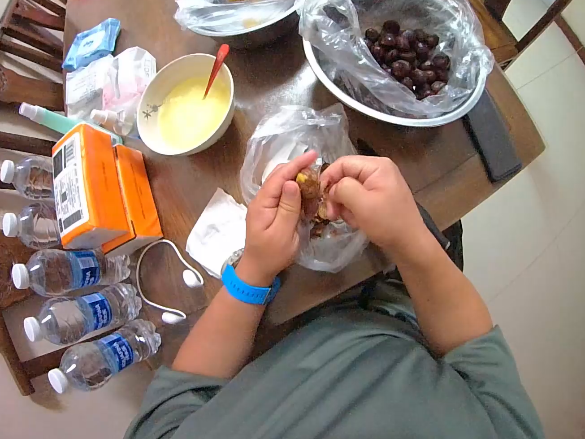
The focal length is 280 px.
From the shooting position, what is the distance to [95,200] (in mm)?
284

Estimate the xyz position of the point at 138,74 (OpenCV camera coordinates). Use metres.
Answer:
(-0.269, -0.248, 0.375)

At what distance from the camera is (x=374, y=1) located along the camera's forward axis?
31.1cm

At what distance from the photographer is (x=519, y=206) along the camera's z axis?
3.609 feet

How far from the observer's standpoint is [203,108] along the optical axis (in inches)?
14.28

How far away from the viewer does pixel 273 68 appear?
16.15 inches

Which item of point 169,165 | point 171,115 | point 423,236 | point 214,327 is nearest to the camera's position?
point 423,236

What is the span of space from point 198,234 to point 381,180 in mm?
276

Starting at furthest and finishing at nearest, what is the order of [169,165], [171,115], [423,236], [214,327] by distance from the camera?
[169,165]
[171,115]
[214,327]
[423,236]

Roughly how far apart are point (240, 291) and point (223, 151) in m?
0.22

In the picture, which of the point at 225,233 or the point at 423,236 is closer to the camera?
the point at 423,236

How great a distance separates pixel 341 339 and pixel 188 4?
54.4cm

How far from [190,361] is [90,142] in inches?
13.25

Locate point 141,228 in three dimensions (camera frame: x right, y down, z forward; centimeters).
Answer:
(-22.2, 1.5, 36.1)

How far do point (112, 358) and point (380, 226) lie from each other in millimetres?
385

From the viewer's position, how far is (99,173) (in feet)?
1.00

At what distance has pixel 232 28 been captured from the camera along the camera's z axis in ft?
1.15

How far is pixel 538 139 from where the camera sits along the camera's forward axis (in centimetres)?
33.7

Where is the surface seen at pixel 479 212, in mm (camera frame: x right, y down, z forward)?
(981, -25, 1202)

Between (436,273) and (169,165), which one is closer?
(436,273)

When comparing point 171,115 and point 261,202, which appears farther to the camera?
point 171,115

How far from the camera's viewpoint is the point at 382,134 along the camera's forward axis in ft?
1.24

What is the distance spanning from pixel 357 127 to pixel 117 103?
1.322 ft
